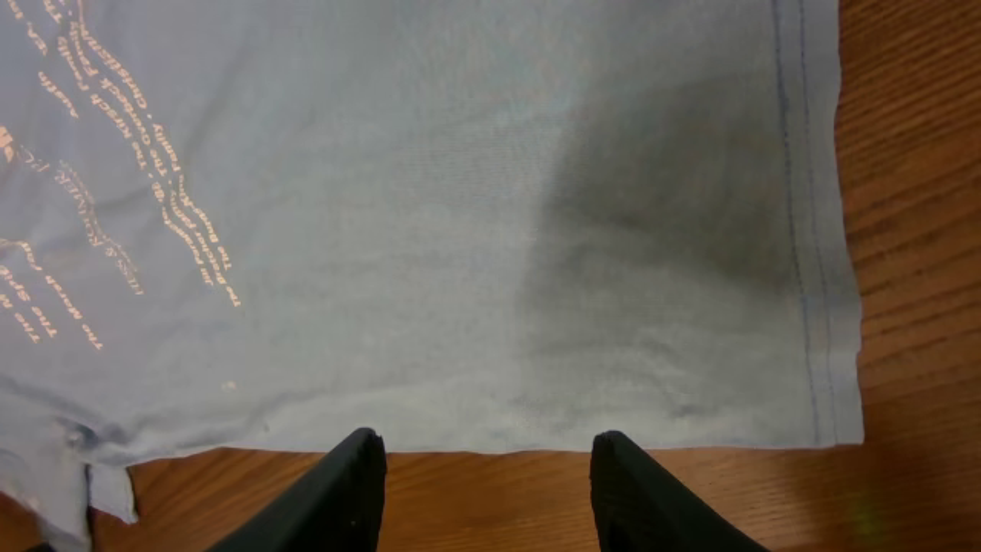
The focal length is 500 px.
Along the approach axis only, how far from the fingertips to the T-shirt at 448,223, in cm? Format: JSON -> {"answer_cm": 11.6}
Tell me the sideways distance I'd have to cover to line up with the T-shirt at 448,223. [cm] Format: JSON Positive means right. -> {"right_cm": -1.6}
